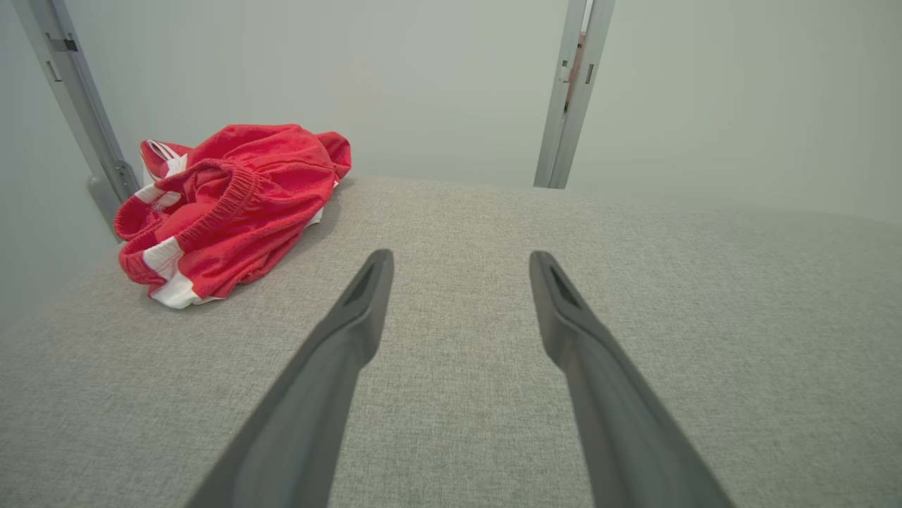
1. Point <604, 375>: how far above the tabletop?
0.135 meters
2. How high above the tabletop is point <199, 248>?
0.035 meters
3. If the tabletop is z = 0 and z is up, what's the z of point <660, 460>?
0.137 meters
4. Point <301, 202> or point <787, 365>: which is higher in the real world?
Point <301, 202>
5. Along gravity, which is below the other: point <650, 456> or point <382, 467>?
Point <382, 467>
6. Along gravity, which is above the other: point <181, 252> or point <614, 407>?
Point <614, 407>
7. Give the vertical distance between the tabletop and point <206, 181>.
0.055 meters
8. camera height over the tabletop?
0.195 meters
